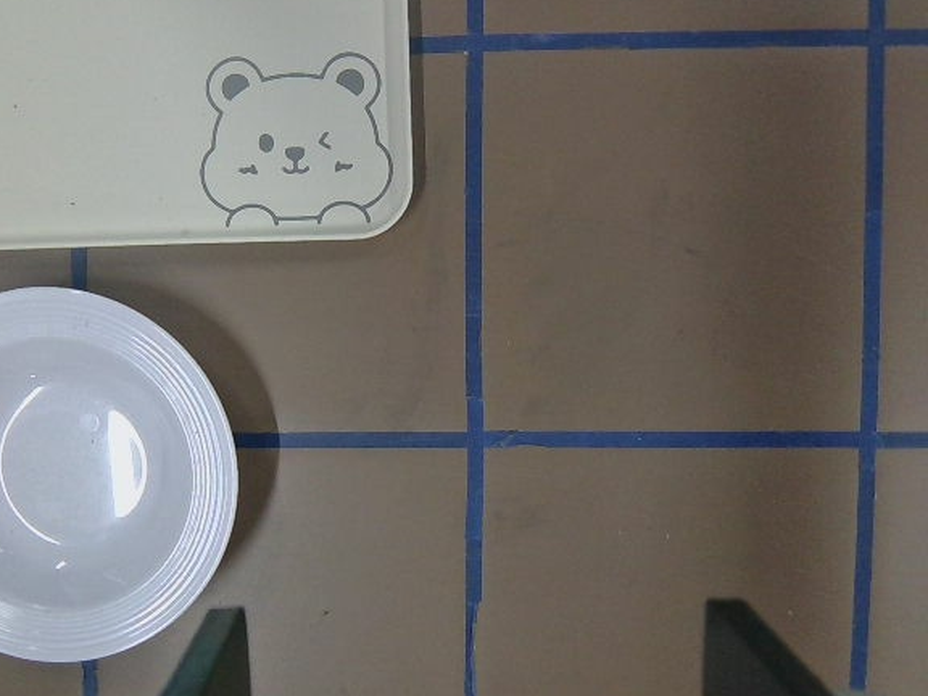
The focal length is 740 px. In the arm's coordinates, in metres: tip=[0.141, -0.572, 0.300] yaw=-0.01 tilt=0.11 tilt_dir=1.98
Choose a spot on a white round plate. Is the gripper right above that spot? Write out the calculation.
White round plate: at (66, 458)
Spot straight below the gripper: (459, 445)
Error right in the image ≈ -0.244 m
Error up in the image ≈ -0.004 m
Image right, in the arm's axes = (cos(yaw), sin(yaw)) = (cos(-0.01), sin(-0.01)) = (1.000, -0.010)
Image up, in the arm's axes = (-sin(yaw), cos(yaw)) = (0.010, 1.000)
Move = error right * image right + error up * image up = -0.244 * (1.000, -0.010) + (-0.004) * (0.010, 1.000) = (-0.244, -0.002) m
Goal = tip + move = (0.141, -0.572) + (-0.244, -0.002) = (-0.103, -0.574) m
Length of the move = sqrt((-0.244)^2 + (-0.002)^2) = 0.244 m
Lined up (within 0.02 m)? 0.244 >= 0.02, so no
